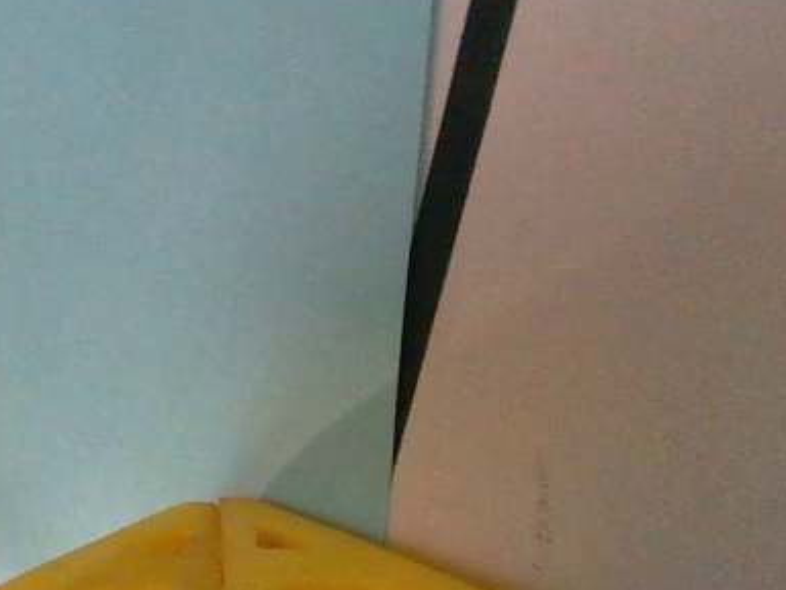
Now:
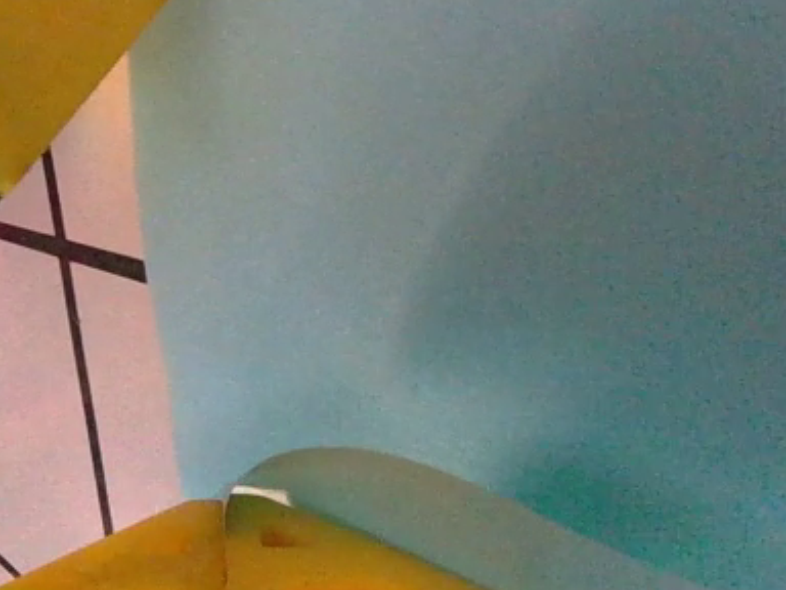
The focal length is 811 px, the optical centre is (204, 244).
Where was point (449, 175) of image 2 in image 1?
[233, 418]
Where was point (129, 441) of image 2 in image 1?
out of view
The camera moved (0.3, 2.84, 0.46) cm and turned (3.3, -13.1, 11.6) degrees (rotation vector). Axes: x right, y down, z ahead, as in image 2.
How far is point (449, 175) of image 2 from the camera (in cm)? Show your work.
Match in image 1: (233, 418)
Lens distortion: small
With the camera's turn undone = (233, 418) rotated by (-3.3, 13.1, -11.6) degrees = (466, 446)
Shift in y = 446 - 175 = 271 px
Pixels from centre = 446 - 244 = 202 px
Depth = (focal length * move down - pixels from centre * move ahead) / shift = (811 * 2.84 - 202 * 0.46) / 271 = (2303.24 - 92.92) / 271 = 2210.32 / 271 = 8.2 cm
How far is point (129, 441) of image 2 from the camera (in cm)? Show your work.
Match in image 1: out of view, so can't triangulate
Estimated depth: about 14.8 cm
